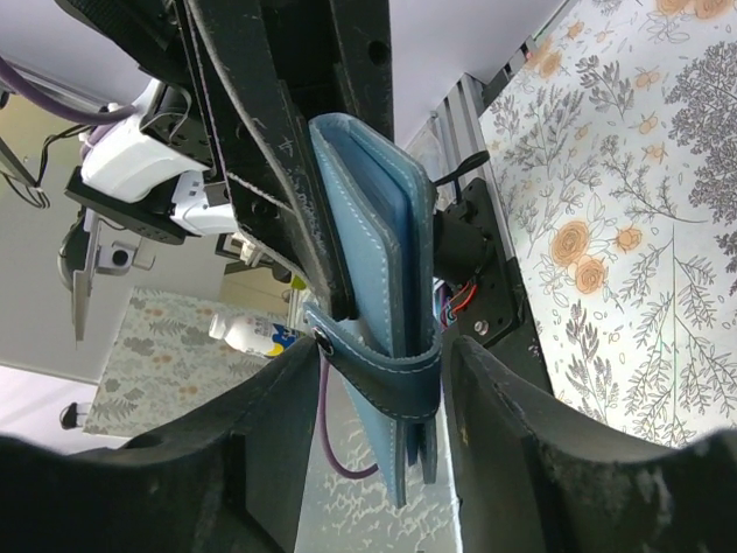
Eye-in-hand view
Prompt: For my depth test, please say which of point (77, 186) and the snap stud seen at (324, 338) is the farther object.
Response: point (77, 186)

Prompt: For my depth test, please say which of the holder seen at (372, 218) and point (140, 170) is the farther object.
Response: point (140, 170)

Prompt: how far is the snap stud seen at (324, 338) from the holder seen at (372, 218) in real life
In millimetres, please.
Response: 49 millimetres

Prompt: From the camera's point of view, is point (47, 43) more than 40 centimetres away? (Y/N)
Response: Y

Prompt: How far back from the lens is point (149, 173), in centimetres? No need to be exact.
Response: 43 centimetres

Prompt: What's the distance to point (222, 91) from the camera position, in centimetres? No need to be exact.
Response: 18 centimetres

